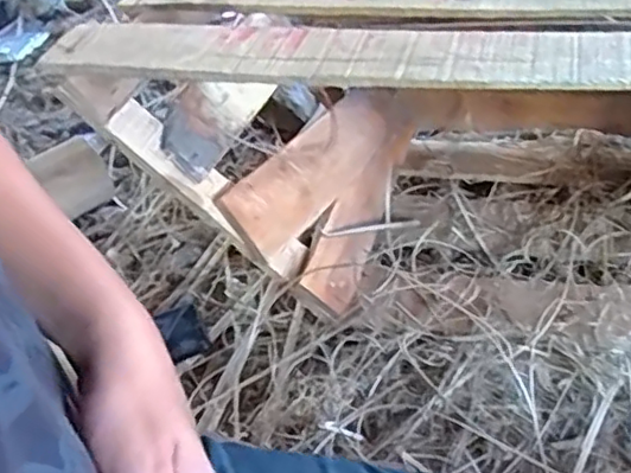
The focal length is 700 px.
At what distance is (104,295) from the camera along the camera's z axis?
0.366 metres

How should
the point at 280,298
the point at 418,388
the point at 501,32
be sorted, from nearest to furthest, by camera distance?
the point at 501,32
the point at 418,388
the point at 280,298

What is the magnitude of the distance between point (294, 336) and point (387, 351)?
0.348 ft

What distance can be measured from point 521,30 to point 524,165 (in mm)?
319

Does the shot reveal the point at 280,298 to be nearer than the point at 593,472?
No

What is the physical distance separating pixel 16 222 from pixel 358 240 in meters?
0.464

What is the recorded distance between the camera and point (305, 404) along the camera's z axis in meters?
0.674

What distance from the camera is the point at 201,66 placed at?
58.3 cm

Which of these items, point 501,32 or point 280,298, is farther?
point 280,298

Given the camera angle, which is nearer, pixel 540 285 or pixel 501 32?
pixel 501 32

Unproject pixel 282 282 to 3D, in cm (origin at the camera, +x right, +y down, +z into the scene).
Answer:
(-3.2, 4.9, 74.6)

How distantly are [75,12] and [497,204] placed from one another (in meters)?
0.974

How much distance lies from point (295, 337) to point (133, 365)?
41.9cm

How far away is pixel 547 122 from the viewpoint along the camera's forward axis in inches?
36.02

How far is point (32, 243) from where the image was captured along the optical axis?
1.203ft

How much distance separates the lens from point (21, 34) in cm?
138.6

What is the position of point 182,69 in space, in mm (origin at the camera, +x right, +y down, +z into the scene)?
(-107, -137, 590)

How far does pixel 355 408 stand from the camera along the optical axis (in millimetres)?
684

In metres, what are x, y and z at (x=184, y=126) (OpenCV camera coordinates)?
(-0.124, -0.107, 0.696)

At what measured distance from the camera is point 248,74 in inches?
22.34

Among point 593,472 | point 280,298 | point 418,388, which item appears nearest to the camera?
point 593,472

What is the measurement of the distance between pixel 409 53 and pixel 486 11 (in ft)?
0.334

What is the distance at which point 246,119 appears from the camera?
759 millimetres
